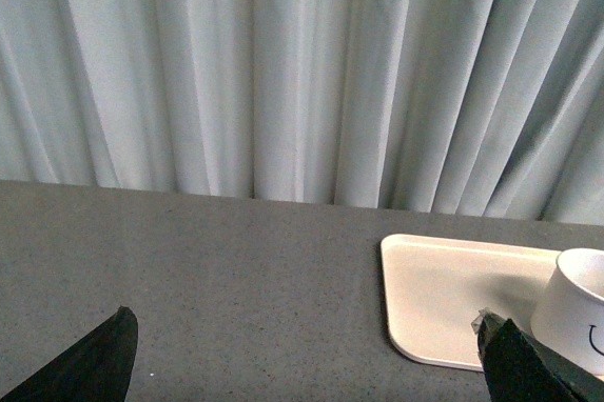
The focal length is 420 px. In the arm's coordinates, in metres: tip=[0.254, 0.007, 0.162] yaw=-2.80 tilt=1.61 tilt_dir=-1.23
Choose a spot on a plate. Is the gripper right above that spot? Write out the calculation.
Plate: pixel (446, 294)
Spot straight below the gripper: below the image
Offset right in the image ≈ 0.205 m
Offset up in the image ≈ 0.314 m
Image right, in the arm's axes = (cos(yaw), sin(yaw)) = (cos(-2.80), sin(-2.80)) = (-0.942, -0.335)
Image up, in the arm's axes = (-sin(yaw), cos(yaw)) = (0.335, -0.942)
Move = offset right * image right + offset up * image up = 0.205 * (-0.942, -0.335) + 0.314 * (0.335, -0.942) = (-0.088, -0.364) m
New position = tip + move = (0.254, 0.007) + (-0.088, -0.364) = (0.166, -0.357) m
Length of the move = sqrt((-0.088)^2 + (-0.364)^2) = 0.374 m
Lined up (within 0.02 m)? 0.374 >= 0.02, so no
